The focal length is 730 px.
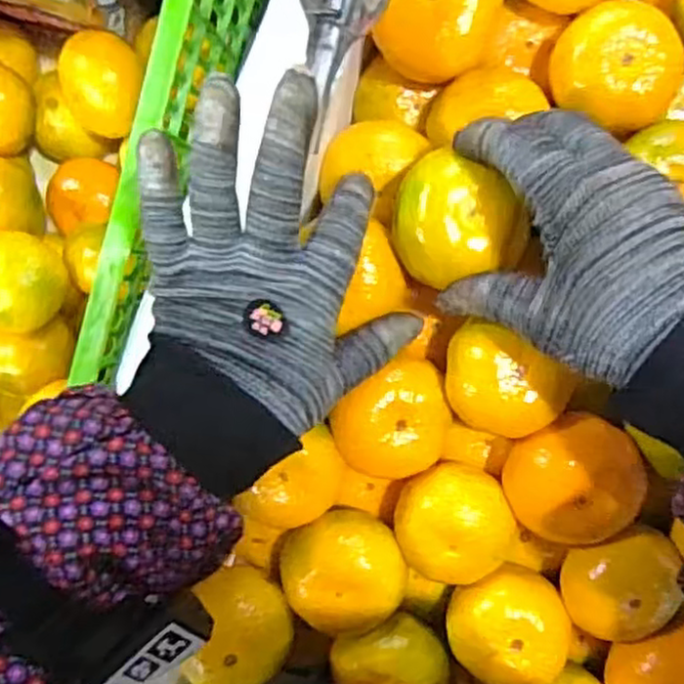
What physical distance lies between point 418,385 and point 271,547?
5.52 inches

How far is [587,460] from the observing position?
1.165ft

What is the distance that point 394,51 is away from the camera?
0.40 metres

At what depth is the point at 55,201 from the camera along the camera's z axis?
22.20 inches

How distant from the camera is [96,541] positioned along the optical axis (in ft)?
0.93

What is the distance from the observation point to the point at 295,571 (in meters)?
0.40

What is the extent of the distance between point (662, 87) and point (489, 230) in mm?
126

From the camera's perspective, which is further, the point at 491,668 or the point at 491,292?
the point at 491,668

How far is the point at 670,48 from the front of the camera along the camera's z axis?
36.6 cm

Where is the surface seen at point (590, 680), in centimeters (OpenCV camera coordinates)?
(14.3, 19.5, 40.3)

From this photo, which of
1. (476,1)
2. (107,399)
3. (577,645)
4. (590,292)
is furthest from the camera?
(577,645)

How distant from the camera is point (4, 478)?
289 mm

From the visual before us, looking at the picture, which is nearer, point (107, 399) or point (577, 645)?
point (107, 399)

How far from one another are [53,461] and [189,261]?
0.340 ft

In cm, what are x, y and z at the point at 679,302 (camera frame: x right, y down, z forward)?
(13.0, -1.5, 27.2)

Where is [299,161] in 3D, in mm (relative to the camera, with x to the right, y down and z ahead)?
(-17, -77, 318)

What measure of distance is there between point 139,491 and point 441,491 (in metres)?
0.16

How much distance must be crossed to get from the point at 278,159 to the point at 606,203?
0.14 meters

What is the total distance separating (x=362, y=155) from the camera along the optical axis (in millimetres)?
386

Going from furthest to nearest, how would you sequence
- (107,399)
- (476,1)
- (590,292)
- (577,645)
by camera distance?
(577,645) > (476,1) > (107,399) > (590,292)

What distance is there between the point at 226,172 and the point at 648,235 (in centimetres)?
17.7

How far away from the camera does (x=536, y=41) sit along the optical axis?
0.41 meters
